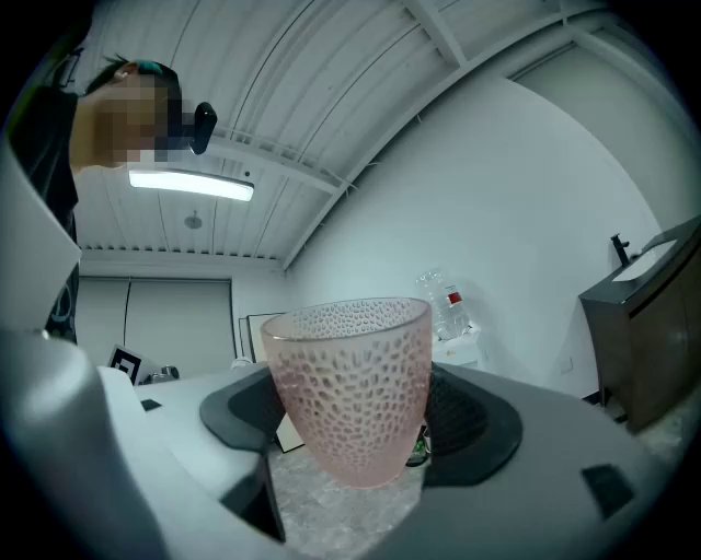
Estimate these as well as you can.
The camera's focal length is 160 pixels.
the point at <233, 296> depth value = 2.3 metres
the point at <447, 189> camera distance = 1.1 metres
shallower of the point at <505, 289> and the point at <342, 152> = The point at <505, 289>
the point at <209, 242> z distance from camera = 2.0 metres
